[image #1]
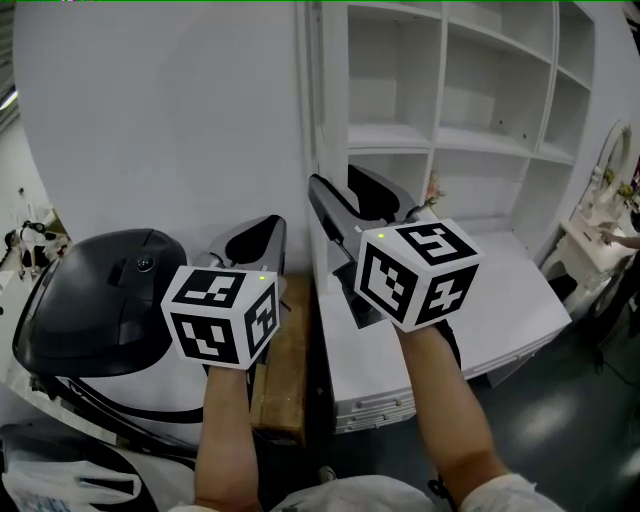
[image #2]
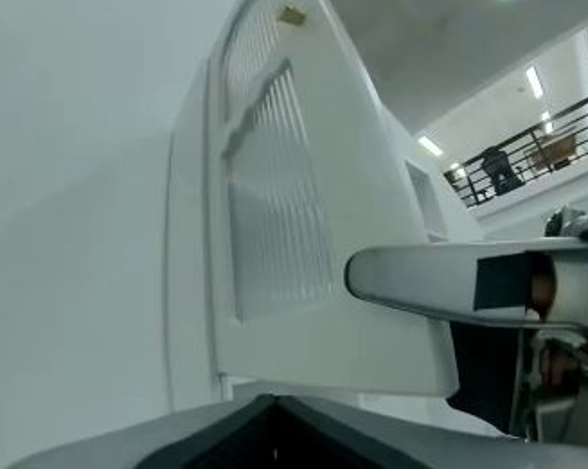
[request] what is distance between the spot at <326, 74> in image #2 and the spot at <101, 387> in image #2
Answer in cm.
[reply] 59.1 cm
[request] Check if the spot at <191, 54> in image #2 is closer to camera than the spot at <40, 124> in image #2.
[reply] no
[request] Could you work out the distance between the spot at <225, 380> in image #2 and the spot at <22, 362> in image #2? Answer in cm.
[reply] 39.6 cm
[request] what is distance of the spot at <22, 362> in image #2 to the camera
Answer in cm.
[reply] 31.4 cm
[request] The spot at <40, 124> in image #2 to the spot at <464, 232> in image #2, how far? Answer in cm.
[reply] 253.3 cm
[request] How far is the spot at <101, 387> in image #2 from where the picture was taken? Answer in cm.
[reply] 38.7 cm
